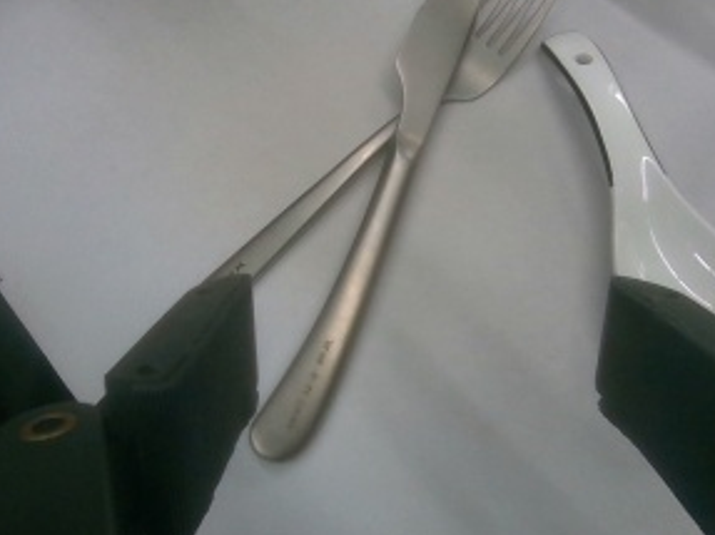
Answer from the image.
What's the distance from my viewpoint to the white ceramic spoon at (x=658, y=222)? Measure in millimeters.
165

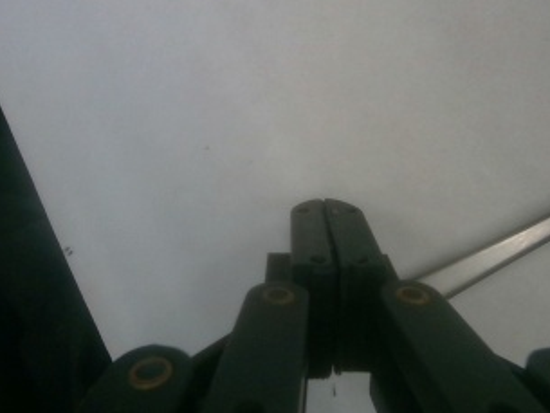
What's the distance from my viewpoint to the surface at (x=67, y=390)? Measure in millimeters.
179

